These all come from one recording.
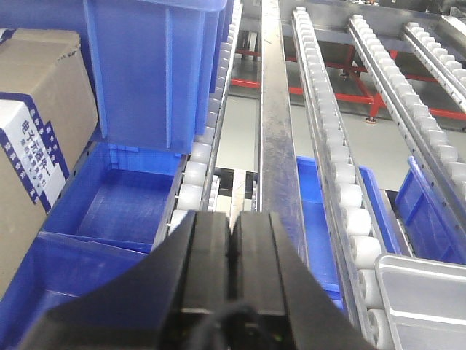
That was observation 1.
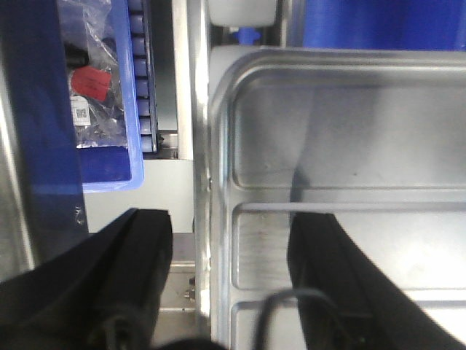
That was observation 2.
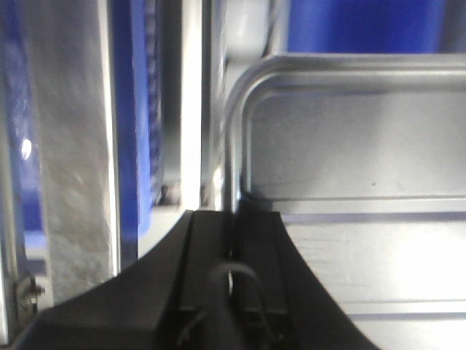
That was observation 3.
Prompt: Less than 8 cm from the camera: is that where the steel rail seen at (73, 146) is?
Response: No

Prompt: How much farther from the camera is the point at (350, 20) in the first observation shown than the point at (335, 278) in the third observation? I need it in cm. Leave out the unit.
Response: 77.1

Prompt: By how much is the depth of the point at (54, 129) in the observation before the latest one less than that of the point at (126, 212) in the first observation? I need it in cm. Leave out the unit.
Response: 87.0

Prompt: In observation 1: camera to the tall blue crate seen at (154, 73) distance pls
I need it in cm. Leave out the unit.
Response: 33.3

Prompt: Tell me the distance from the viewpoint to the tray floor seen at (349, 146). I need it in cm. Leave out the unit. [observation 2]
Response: 12.6

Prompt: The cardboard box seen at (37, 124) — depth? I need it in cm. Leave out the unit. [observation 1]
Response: 26.6

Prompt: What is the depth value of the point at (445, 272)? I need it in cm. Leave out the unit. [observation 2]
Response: 13.9

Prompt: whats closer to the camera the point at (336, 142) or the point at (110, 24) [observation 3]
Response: point at (336, 142)

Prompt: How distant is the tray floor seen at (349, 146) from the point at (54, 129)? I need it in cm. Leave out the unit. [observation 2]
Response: 10.8

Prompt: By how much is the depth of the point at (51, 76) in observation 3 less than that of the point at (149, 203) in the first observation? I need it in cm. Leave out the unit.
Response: 87.1

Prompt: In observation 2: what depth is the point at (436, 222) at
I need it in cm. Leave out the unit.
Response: 13.5

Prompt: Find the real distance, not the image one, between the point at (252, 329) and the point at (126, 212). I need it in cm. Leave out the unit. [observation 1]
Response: 98.1

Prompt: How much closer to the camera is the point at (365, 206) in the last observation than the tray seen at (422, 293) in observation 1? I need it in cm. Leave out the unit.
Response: 15.8

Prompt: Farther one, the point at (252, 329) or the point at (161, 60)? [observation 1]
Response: point at (161, 60)

